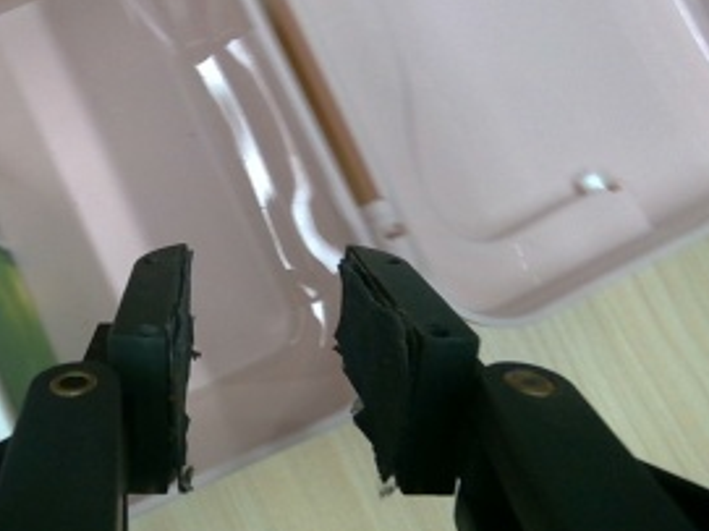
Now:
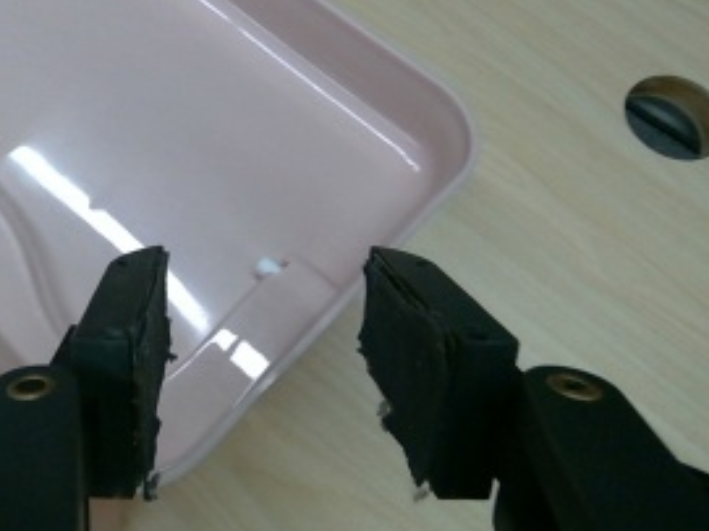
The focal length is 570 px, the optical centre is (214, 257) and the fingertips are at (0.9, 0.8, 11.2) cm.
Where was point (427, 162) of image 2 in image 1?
out of view
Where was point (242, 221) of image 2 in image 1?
[573, 132]
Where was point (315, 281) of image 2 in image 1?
[636, 213]
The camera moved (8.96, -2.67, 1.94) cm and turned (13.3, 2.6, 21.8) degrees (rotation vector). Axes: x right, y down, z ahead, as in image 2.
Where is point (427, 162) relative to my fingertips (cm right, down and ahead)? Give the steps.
In image 1: out of view, so can't triangulate
Depth by eye ≈ 18.6 cm
Right of the camera = (x − centre x) × depth / focal length = (427 − 214) × 18.6 / 570 = 7.0 cm
Down from the camera = (y − centre y) × depth / focal length = (162 − 257) × 18.6 / 570 = -3.1 cm
From the fingertips = (right, down, depth) − fingertips = (7.0, -3.1, 18.6) − (0.9, 0.8, 11.2) = (6.1, -3.9, 7.4) cm
If I closed now, would that point be between the fingertips? no
